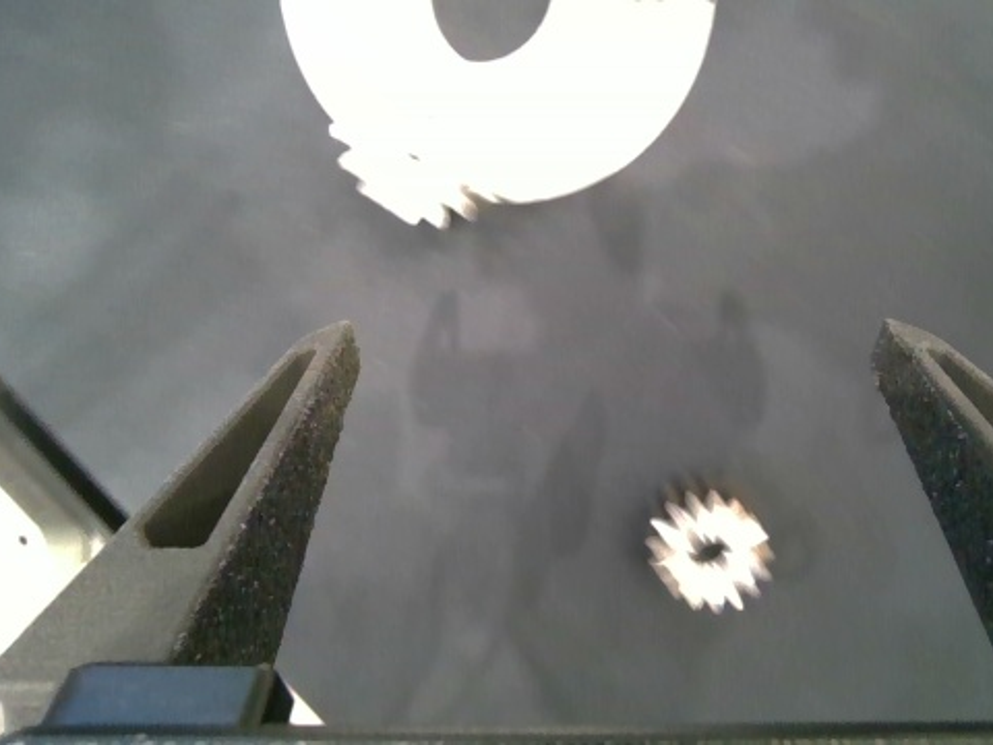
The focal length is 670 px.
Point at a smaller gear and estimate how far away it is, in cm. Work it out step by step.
Pixel: (712, 555)
Edge pixels: (673, 592), (746, 510)
Apparent size = √((746 - 673)² + (592 - 510)²) = 110 px
Real size ≈ 4.1 cm
Depth = focal length · real size / apparent size = 670 · 4.1 / 110 = 25.0 cm
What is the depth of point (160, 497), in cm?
8.4
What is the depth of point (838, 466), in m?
0.258
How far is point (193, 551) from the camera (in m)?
0.076
